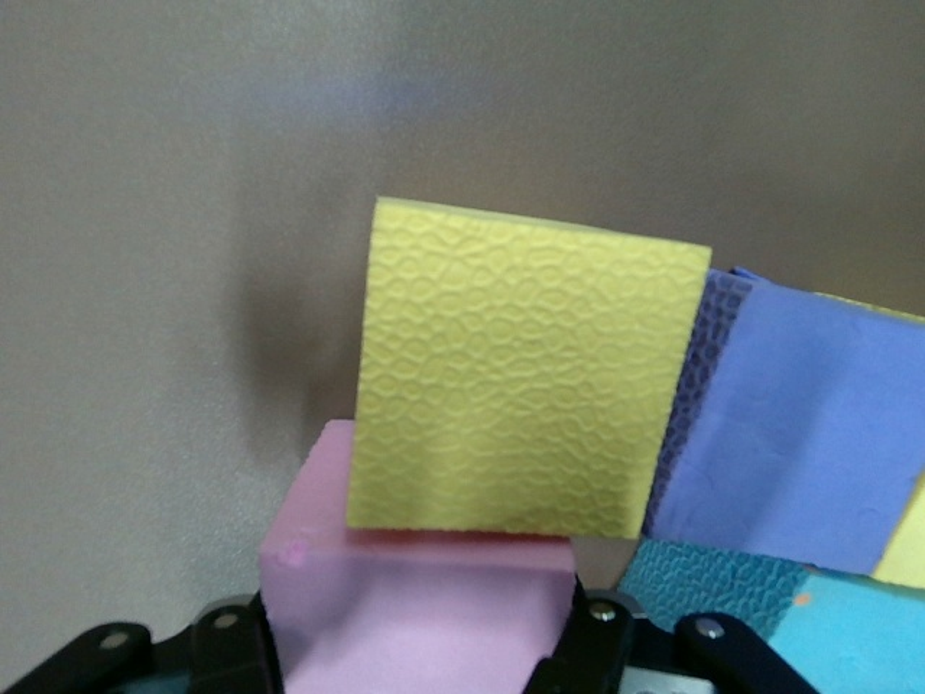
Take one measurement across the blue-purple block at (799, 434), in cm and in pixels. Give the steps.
Actual size ≈ 5.5 cm
Opposite edges: (767, 554), (835, 301)
Size in pixels = sqrt((835 - 767)^2 + (554 - 301)^2) = 262 px
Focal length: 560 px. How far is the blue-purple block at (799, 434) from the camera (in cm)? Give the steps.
Depth = focal length * actual size / size in pixels = 560 * 5.5 / 262 = 11.8 cm
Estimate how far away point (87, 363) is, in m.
0.15
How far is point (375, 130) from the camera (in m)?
0.14
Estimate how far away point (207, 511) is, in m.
0.17
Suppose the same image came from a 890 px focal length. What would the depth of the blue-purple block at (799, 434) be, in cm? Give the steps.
Depth = focal length * actual size / size in pixels = 890 * 5.5 / 262 = 18.7 cm
